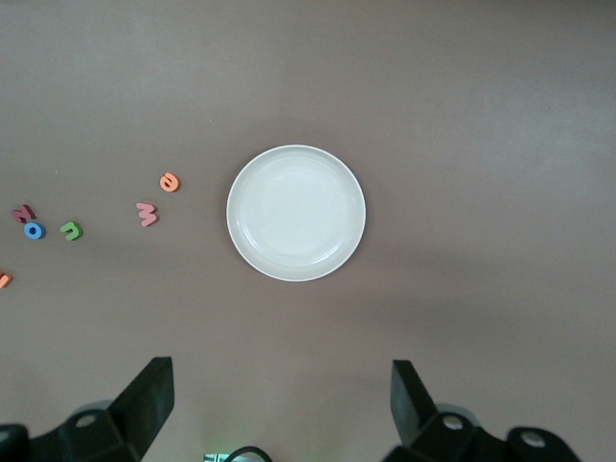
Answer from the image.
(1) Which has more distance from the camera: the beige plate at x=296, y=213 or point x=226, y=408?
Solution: point x=226, y=408
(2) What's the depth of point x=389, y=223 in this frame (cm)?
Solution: approximately 56.1cm
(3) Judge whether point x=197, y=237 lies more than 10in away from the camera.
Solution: yes
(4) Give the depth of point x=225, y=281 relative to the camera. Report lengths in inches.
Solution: approximately 22.9in
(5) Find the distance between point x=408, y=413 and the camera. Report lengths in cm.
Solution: approximately 12.2cm
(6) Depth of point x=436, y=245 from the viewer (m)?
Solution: approximately 0.568m
